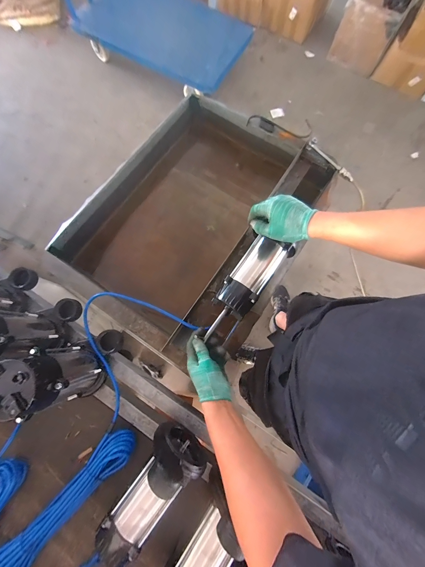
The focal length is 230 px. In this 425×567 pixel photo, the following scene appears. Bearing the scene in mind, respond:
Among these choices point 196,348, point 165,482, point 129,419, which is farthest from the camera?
point 129,419

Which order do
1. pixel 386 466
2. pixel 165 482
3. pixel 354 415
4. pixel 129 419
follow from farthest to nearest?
pixel 129 419 → pixel 165 482 → pixel 354 415 → pixel 386 466

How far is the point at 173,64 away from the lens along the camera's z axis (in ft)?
4.78

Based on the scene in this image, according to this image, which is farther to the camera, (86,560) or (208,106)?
(208,106)

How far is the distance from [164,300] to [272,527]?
63.9cm

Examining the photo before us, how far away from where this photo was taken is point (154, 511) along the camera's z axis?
0.43 metres

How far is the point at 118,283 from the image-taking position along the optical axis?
805mm

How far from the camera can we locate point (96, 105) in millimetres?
1610

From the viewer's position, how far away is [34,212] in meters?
1.49

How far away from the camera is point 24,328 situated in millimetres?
497

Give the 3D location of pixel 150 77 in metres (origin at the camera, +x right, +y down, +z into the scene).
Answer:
(-0.457, -1.519, 1.717)

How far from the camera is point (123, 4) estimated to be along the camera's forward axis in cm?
140.4

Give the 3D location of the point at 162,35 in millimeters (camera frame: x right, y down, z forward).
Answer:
(-298, -1489, 1398)

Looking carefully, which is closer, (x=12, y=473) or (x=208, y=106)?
(x=12, y=473)

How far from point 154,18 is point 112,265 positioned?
5.309ft

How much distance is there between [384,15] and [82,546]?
2687mm

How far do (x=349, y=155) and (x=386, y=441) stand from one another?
6.411ft

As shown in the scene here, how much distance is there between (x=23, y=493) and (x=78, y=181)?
5.256 ft

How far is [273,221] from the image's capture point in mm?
459

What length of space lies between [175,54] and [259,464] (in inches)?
79.48

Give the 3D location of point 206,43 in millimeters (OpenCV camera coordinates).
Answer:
(-36, -1496, 1450)

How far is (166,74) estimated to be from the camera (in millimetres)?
1544

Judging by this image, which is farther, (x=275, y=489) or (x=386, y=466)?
(x=275, y=489)
